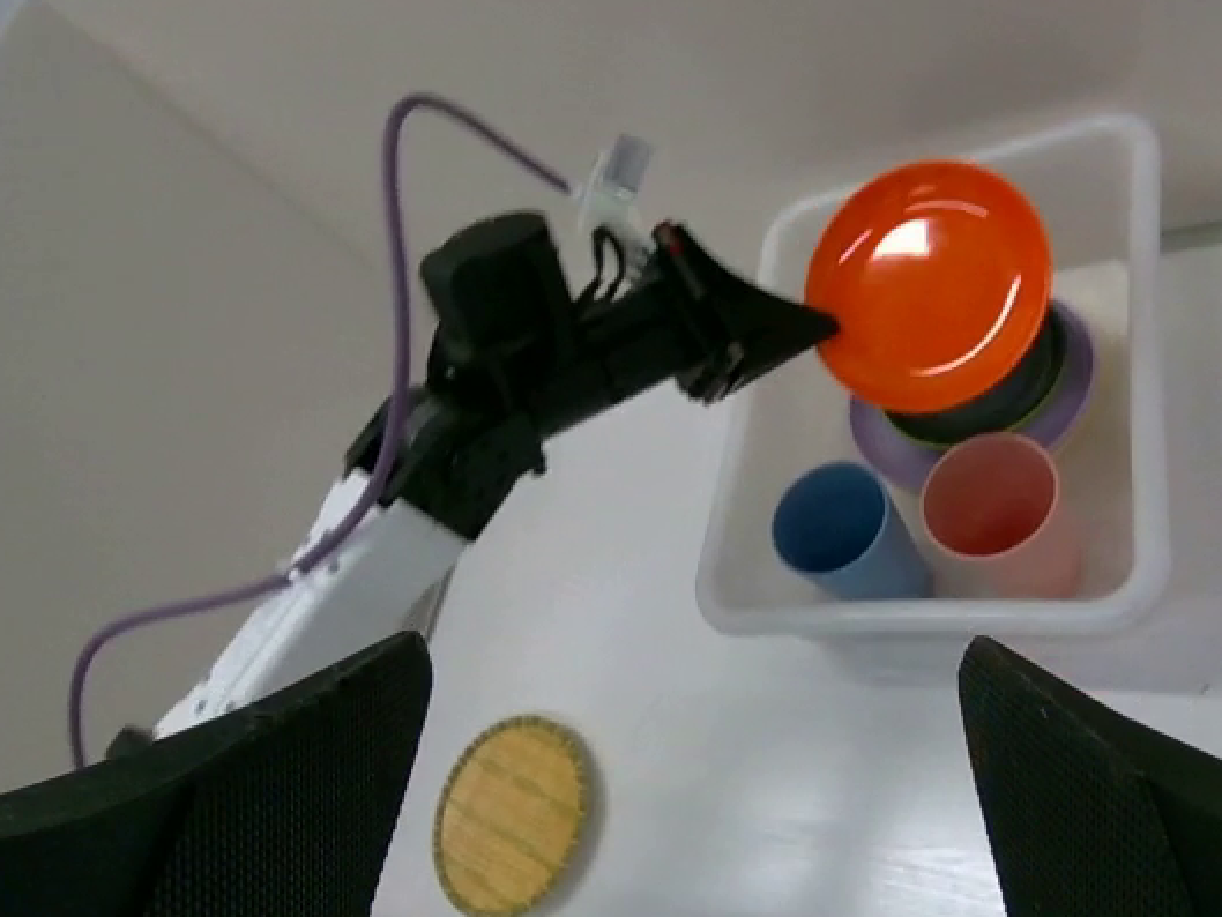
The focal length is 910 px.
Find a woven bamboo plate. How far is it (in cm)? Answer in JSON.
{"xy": [513, 814], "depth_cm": 81.4}
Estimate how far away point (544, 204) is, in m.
0.858
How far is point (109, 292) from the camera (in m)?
0.786
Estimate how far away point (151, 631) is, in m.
0.803
